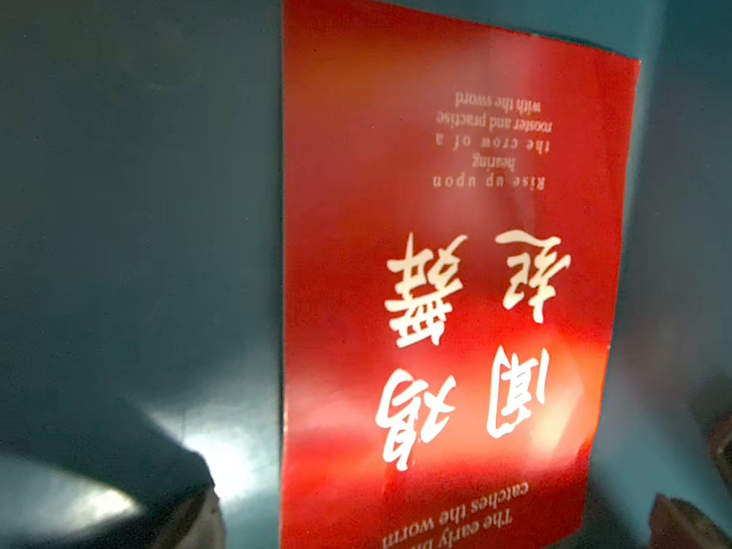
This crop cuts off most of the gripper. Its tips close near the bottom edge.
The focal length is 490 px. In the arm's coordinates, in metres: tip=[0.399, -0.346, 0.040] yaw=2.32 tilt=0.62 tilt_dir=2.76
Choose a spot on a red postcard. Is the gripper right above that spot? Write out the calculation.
Red postcard: pixel (459, 132)
Spot straight below the gripper: (391, 476)
Offset right in the picture ≈ 0.019 m
Offset up in the picture ≈ 0.071 m
Picture right, in the arm's axes = (cos(yaw), sin(yaw)) = (cos(2.32), sin(2.32)) = (-0.681, 0.732)
Picture up, in the arm's axes = (-sin(yaw), cos(yaw)) = (-0.732, -0.681)
Move = offset right × picture right + offset up × picture up = 0.019 × (-0.681, 0.732) + 0.071 × (-0.732, -0.681) = (-0.065, -0.034) m
Goal = tip + move = (0.399, -0.346) + (-0.065, -0.034) = (0.334, -0.380) m
Length of the move = √((-0.065)² + (-0.034)²) = 0.073 m
Lined up (within 0.02 m)? 0.073 ≥ 0.02, so no
